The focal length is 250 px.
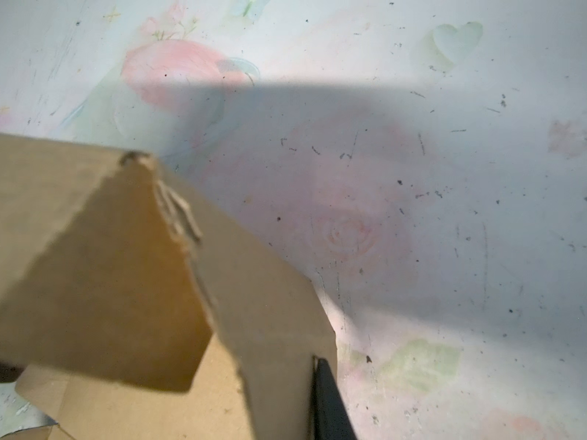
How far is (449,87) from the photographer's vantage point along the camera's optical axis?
0.599 feet

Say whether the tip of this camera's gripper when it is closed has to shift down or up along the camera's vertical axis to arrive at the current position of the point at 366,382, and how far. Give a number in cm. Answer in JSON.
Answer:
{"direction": "down", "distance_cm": 4.7}

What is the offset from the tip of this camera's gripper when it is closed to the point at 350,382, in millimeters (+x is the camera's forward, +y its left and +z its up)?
(69, -35, -48)

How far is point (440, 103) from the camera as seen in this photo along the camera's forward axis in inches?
7.17

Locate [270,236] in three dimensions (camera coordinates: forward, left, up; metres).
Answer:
(0.202, 0.017, -0.013)

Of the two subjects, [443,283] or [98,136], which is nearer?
[443,283]

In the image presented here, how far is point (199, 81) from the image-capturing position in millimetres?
263

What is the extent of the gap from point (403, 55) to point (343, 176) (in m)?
0.10

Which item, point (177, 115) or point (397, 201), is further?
point (177, 115)

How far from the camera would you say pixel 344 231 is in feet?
0.60

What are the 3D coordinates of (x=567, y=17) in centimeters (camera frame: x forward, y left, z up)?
(16.8, -19.0, 13.3)

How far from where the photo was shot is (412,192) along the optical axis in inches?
6.89

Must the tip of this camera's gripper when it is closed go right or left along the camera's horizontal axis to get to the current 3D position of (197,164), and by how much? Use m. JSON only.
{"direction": "left", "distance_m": 0.094}

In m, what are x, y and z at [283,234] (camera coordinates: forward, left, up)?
(0.199, 0.007, -0.012)

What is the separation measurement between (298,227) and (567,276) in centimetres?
17.1

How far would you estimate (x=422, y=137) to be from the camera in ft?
0.59

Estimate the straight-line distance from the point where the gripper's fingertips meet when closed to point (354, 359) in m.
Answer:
0.09

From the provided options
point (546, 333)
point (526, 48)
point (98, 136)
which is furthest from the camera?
point (98, 136)

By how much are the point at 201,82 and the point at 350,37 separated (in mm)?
149

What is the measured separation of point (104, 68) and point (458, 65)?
378mm

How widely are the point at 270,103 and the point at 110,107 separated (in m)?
0.20

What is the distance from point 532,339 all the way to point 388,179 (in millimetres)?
126

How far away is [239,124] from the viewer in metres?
0.24

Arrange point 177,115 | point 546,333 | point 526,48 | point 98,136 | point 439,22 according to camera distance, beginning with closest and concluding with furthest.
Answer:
point 546,333 → point 526,48 → point 439,22 → point 177,115 → point 98,136

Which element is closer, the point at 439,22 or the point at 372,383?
the point at 372,383

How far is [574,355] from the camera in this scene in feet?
0.42

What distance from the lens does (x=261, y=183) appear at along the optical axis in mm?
215
